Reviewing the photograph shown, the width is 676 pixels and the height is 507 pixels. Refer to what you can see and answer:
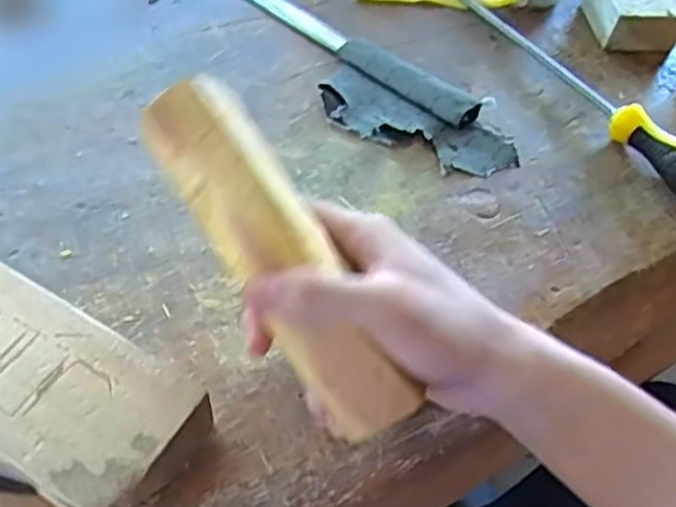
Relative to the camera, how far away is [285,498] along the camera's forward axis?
13.57 inches

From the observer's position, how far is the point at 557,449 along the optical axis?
1.105ft

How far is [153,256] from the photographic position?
40.8 centimetres

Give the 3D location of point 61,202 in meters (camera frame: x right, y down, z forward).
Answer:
(-0.165, -0.030, 0.424)

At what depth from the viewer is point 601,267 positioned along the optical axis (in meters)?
0.434

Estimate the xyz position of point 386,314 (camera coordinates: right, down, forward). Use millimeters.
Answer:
(20, 25, 300)

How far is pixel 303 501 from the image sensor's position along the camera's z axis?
0.349m

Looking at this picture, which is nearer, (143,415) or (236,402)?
(143,415)

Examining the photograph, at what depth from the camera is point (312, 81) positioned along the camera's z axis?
0.507 metres

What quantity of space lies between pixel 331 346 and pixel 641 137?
288 millimetres

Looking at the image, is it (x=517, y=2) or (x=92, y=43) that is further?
(x=517, y=2)

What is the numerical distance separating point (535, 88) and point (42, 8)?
37.0cm

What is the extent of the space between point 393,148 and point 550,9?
22.7 centimetres

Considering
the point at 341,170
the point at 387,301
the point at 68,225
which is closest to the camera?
the point at 387,301

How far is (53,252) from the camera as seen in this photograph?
0.402 m

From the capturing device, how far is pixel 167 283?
0.398 m

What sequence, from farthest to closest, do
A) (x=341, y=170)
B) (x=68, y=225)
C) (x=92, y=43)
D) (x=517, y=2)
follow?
(x=517, y=2) > (x=92, y=43) > (x=341, y=170) > (x=68, y=225)

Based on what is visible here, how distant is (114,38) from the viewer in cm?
51.5

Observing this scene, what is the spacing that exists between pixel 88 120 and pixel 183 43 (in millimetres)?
98

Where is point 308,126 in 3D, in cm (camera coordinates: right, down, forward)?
(-2.0, -8.6, 48.5)

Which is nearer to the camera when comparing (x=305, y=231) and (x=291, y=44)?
(x=305, y=231)

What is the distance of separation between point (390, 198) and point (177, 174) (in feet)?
0.547

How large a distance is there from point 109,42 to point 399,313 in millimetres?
334
